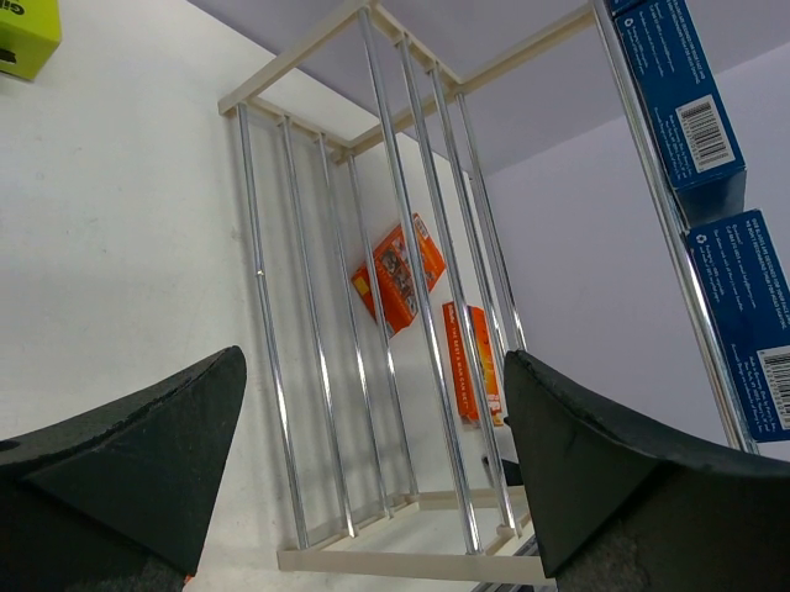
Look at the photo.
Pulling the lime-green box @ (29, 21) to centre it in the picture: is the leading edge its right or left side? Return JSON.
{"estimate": "right"}
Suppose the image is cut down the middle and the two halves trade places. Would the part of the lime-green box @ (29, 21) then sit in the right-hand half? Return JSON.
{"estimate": "yes"}
